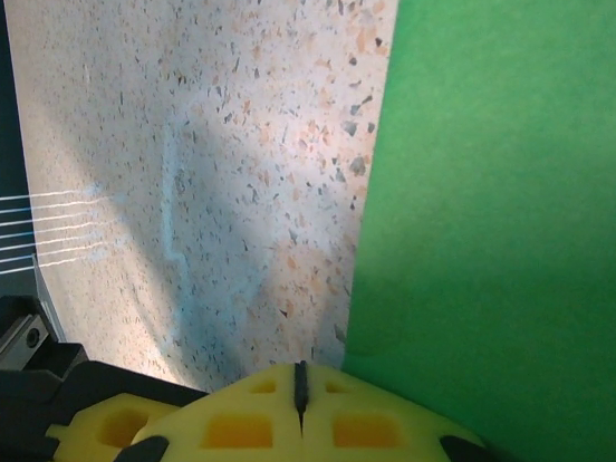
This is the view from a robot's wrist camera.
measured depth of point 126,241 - 21.0 cm
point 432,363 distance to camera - 7.0 cm
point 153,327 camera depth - 19.7 cm
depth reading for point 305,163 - 9.1 cm
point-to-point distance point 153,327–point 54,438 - 10.2 cm
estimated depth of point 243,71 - 10.4 cm
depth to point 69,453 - 9.4 cm
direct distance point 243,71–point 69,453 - 9.5 cm
